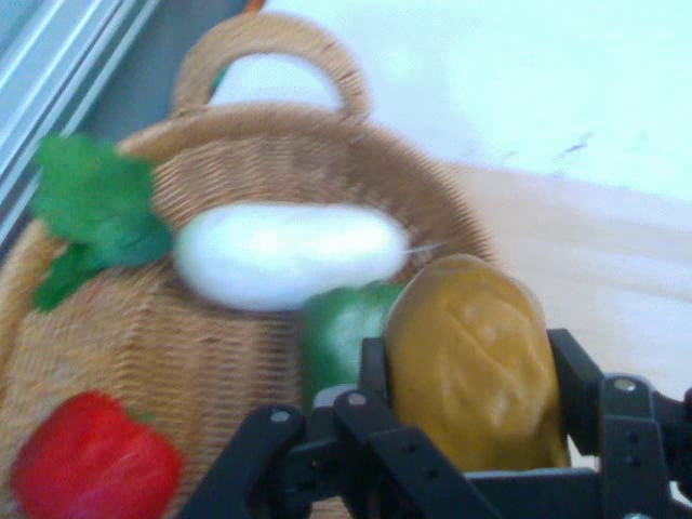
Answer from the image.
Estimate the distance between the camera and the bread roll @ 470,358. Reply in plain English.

Looks like 6 in.

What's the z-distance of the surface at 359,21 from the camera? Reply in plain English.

The depth is 19 in.

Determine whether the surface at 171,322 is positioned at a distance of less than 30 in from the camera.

Yes.

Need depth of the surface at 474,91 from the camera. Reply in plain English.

18 in or so.

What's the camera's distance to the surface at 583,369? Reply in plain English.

Its depth is about 6 in.

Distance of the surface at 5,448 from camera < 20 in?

Yes.

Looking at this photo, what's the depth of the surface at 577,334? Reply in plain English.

Looks like 16 in.

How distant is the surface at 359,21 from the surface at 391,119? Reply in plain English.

Looks like 3 in.

